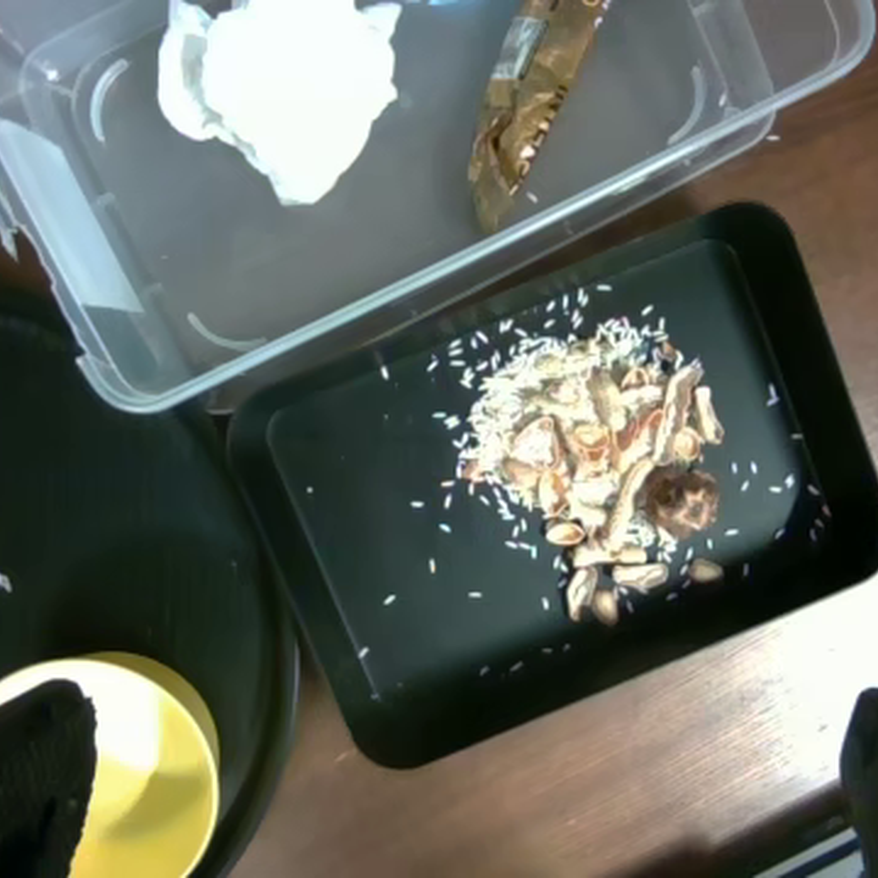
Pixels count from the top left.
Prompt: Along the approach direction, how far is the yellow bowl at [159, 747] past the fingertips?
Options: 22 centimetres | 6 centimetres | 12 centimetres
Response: 22 centimetres

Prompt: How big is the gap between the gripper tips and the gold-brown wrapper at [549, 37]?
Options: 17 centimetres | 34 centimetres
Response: 34 centimetres

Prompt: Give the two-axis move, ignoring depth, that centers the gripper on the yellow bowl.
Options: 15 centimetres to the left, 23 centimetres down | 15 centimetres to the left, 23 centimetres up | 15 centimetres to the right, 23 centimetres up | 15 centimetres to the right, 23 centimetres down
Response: 15 centimetres to the left, 23 centimetres down

